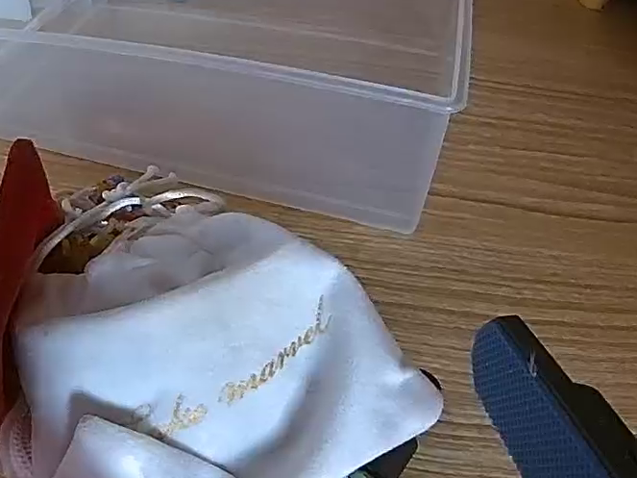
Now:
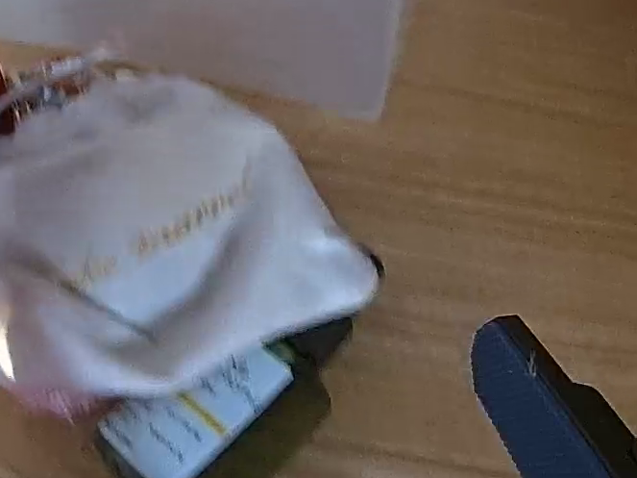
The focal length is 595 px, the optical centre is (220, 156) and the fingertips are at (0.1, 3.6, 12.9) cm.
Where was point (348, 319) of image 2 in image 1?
[414, 439]
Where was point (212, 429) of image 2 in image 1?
out of view
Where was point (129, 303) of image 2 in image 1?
[217, 446]
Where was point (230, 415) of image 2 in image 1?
out of view
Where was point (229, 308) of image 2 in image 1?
[319, 447]
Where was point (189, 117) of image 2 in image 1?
[264, 258]
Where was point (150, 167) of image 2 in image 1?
[231, 312]
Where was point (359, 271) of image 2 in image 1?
[428, 397]
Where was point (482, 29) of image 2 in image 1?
[498, 131]
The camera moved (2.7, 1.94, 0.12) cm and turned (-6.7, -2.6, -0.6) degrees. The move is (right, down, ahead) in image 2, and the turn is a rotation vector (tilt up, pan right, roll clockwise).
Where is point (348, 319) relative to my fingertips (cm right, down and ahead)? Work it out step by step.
In image 1: (414, 439)
Lens distortion: too large to triangulate
Estimated depth ≈ 15.3 cm
Right of the camera ≈ 3.4 cm
Down from the camera ≈ 4.4 cm
From the fingertips = (right, down, depth) - fingertips = (3.4, 4.4, 15.3) - (0.1, 3.6, 12.9) = (3.3, 0.8, 2.4) cm
Between the fingers? no
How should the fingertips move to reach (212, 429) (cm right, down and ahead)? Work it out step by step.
In image 1: out of view, so can't triangulate
Estimated depth ≈ 12.4 cm
Right of the camera ≈ -0.2 cm
Down from the camera ≈ 6.1 cm
From the fingertips = (right, down, depth) - fingertips = (-0.2, 6.1, 12.4) - (0.1, 3.6, 12.9) = (-0.3, 2.5, -0.5) cm
Between the fingers? no
